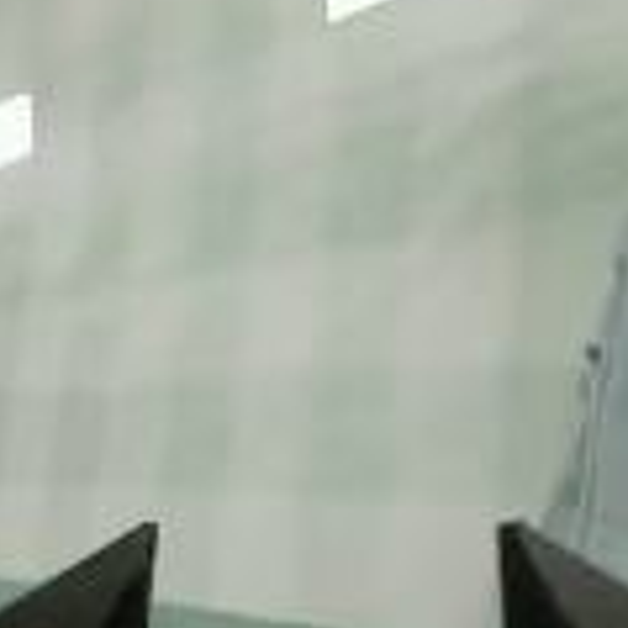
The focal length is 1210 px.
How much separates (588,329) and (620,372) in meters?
0.019

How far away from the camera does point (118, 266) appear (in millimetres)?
489

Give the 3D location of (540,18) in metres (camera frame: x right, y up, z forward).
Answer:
(0.064, 0.083, 0.339)

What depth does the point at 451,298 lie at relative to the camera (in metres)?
0.346

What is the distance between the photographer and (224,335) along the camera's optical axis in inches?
16.78

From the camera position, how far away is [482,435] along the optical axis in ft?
1.074

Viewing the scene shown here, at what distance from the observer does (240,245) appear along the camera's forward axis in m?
0.428

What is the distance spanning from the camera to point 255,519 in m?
0.394

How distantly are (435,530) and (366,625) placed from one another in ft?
0.122

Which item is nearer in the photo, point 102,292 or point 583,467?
point 583,467

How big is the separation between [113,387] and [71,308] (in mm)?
54

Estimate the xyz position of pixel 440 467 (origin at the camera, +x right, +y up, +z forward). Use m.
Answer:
(0.035, -0.043, 0.337)

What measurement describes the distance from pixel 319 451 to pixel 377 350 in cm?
3.8

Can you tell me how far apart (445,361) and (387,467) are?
1.44 inches

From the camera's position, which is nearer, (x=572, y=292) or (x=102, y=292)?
(x=572, y=292)

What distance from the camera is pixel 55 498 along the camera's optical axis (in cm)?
49.2

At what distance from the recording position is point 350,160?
391 mm

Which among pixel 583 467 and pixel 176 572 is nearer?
pixel 583 467

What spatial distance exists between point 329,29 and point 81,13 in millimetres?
181

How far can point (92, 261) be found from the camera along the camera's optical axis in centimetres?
50.5

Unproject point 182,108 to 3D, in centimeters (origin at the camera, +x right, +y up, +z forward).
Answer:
(-5.2, 8.1, 47.4)
